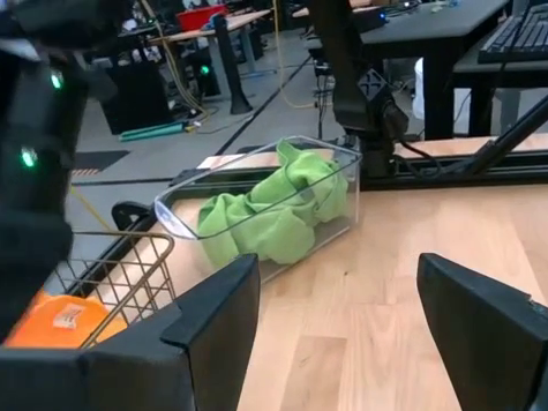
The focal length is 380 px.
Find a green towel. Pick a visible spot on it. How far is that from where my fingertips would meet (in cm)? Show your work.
Where the fingertips would meet: at (339, 277), depth ≈ 11.0 cm
Green towel: at (270, 225), depth ≈ 44.2 cm
Ahead = object depth - fingertip depth = 44.2 - 11.0 = 33.2 cm
Right of the fingertips ≈ -5.1 cm
Down from the fingertips ≈ -0.3 cm
Distance = sqrt(ahead^2 + right^2 + down^2) = sqrt(33.2^2 + (-5.1)^2 + (-0.3)^2) = 33.6 cm
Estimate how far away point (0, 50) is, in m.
0.23
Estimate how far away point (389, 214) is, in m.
0.54
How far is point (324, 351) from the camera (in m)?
0.36
